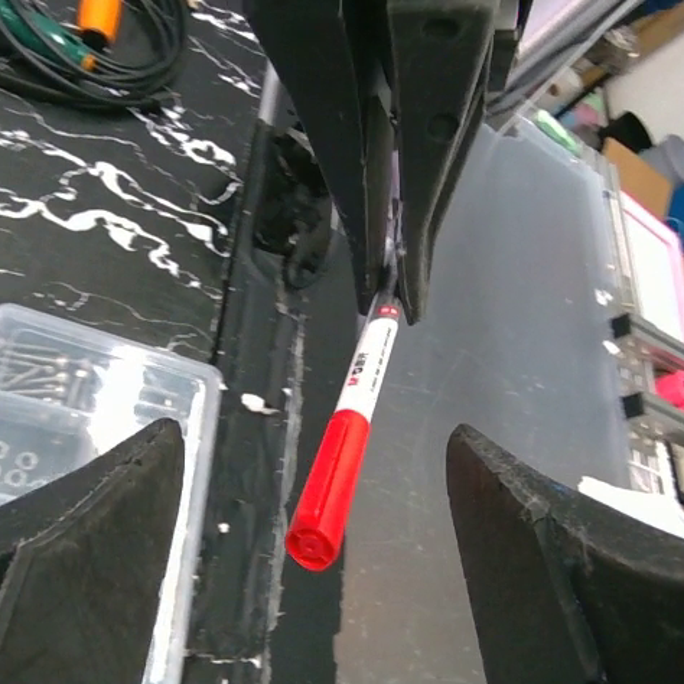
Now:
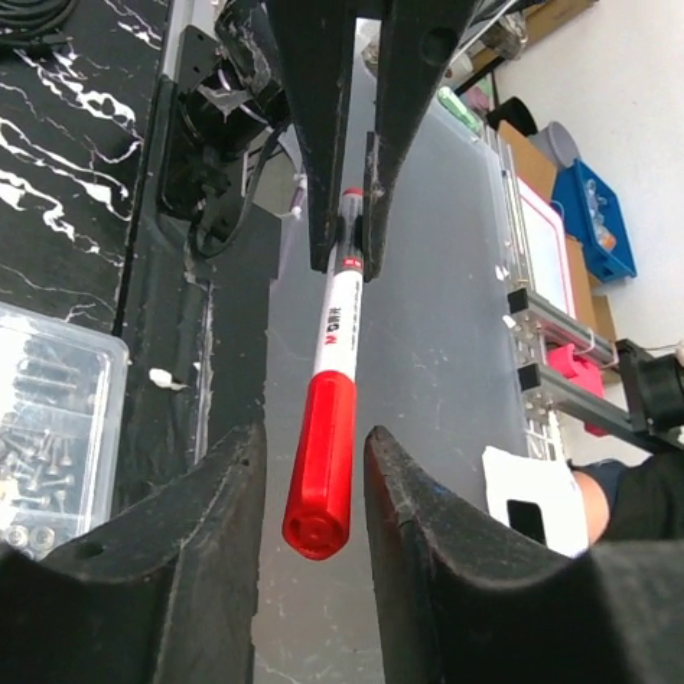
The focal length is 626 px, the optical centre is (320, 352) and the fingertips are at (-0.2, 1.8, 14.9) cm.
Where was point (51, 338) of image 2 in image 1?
[152, 366]
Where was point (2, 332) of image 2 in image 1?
[110, 361]
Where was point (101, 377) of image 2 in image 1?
[196, 401]
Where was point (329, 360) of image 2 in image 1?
[348, 400]
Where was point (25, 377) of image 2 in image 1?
[136, 400]
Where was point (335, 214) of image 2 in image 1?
[377, 266]
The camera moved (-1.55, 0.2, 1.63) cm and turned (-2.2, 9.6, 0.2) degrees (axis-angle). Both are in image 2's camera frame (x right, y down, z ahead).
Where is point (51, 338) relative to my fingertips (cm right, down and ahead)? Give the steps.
In image 1: (152, 366)
Lens distortion: small, but there's too little parallax to triangulate reliably
Depth: about 32.9 cm
Right of the camera: about -14.3 cm
Down from the camera: about -0.7 cm
Offset = (right, down, depth) - fingertips = (-14.3, -0.7, 32.9) - (-0.2, 1.8, 14.9) = (-14.1, -2.5, 18.0) cm
Is that point where the fingertips would close? no
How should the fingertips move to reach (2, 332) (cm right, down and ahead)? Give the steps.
In image 1: (110, 361)
Lens distortion: small, but there's too little parallax to triangulate reliably
Depth: about 31.3 cm
Right of the camera: about -16.1 cm
Down from the camera: about -1.0 cm
Offset = (right, down, depth) - fingertips = (-16.1, -1.0, 31.3) - (-0.2, 1.8, 14.9) = (-15.9, -2.8, 16.4) cm
Is that point where the fingertips would close? no
